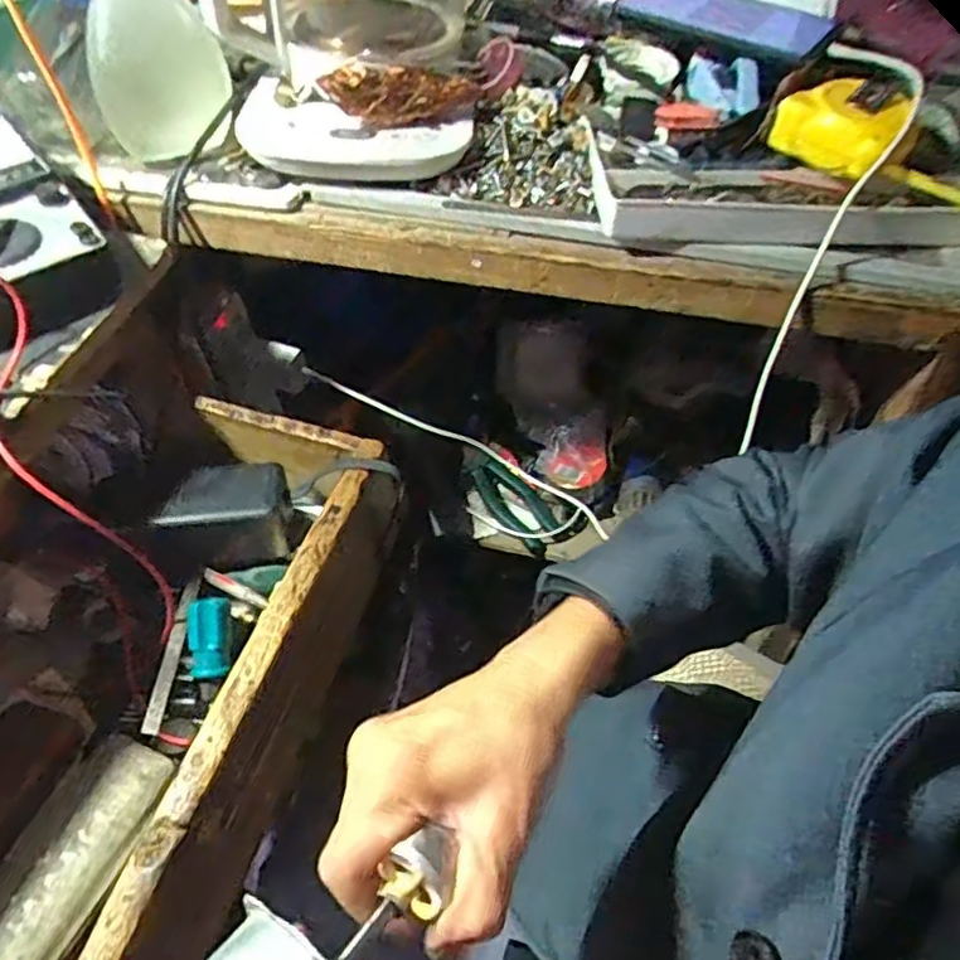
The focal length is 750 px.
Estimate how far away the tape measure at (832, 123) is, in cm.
50.4
